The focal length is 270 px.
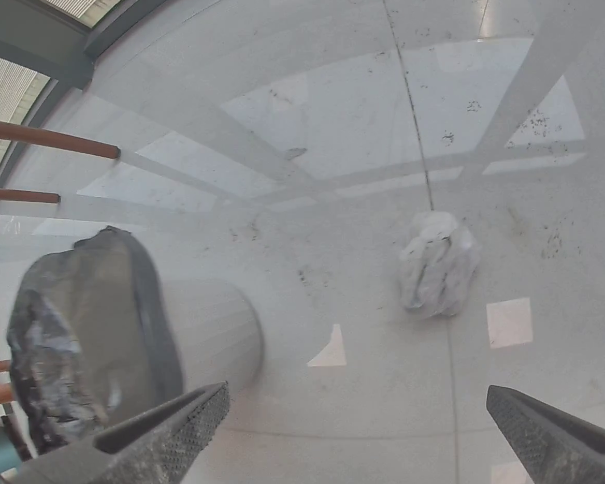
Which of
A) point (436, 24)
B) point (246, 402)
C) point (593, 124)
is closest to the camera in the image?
point (593, 124)

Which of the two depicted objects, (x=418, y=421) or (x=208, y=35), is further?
(x=208, y=35)

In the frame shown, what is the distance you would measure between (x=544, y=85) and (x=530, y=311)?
0.255m

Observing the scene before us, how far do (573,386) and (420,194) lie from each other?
0.958 ft

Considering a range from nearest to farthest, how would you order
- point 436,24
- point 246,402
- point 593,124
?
point 593,124, point 436,24, point 246,402

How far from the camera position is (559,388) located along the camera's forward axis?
0.600ft

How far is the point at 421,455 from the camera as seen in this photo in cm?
24.9

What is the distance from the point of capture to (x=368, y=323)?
0.282m

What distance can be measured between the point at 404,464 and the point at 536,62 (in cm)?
52.1

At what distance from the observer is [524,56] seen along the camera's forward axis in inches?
7.92

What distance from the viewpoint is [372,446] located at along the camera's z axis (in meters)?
0.276

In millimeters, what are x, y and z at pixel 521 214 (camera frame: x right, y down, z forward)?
(220, -32, 213)

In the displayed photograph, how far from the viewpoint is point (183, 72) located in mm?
404

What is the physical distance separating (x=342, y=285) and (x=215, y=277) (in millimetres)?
178

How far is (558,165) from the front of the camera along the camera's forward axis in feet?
0.635

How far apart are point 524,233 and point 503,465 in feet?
0.964

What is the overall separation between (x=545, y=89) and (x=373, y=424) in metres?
0.448

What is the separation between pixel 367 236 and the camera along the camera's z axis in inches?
11.21

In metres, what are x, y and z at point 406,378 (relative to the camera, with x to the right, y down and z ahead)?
(0.113, 0.154, 0.263)

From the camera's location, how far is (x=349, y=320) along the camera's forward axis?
29.1 cm

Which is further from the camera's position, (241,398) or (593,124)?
(241,398)

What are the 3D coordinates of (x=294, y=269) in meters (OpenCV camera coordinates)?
(-0.010, 0.033, 0.325)

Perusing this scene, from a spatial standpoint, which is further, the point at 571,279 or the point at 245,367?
the point at 245,367
